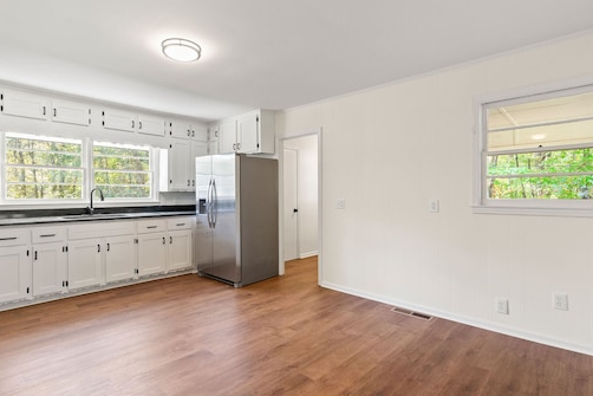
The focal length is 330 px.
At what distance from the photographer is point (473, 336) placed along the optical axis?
2955mm

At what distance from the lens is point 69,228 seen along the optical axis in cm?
363

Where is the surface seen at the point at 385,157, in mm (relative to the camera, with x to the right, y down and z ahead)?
(977, -451, 3722)

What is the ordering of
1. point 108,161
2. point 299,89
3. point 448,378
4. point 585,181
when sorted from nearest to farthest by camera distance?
point 448,378 < point 585,181 < point 299,89 < point 108,161

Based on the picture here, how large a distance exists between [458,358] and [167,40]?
10.9 feet

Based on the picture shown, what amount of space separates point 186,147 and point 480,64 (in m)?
4.08

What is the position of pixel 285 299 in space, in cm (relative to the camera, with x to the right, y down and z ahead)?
(-15, 117, 378)

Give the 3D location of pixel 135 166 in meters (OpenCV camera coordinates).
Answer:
(-2.50, -0.49, 4.82)

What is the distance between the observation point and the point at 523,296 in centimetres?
292

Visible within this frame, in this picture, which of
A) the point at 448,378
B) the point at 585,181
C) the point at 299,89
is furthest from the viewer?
the point at 299,89

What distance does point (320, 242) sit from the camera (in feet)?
14.3

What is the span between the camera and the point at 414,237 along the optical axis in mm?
3525

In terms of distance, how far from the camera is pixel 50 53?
2656 mm

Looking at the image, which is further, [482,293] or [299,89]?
[299,89]

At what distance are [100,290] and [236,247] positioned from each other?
69.9 inches

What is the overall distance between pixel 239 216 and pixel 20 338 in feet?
8.13

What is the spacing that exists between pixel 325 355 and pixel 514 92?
2.70m

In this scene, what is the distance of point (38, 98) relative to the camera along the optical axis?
144 inches

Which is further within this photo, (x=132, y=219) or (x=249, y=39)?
(x=132, y=219)

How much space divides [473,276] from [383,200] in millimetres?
1128

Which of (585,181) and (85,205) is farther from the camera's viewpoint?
(85,205)

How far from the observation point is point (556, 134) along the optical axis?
285cm

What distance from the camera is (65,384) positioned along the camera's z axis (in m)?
2.01
